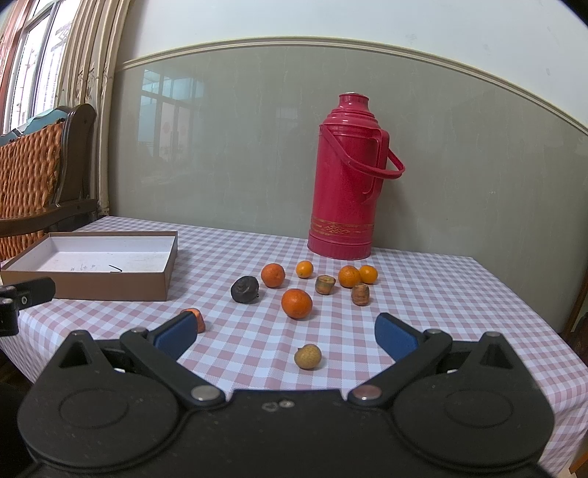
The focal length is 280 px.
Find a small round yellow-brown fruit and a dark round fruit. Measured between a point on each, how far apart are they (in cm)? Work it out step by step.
Small round yellow-brown fruit: at (309, 356), depth ≈ 26.3 cm
Dark round fruit: at (246, 288), depth ≈ 38.5 cm
Offset in the image plane ≈ 9.7 cm
Depth offset = 38.5 - 26.3 = 12.2 cm
Total distance = √(offset in the image plane² + depth offset²) = √(9.7² + 12.2²) = 15.6 cm
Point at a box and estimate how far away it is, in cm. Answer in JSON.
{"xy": [113, 264], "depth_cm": 45.2}
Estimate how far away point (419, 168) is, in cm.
64.3
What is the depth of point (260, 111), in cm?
67.3
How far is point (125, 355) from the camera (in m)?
0.075
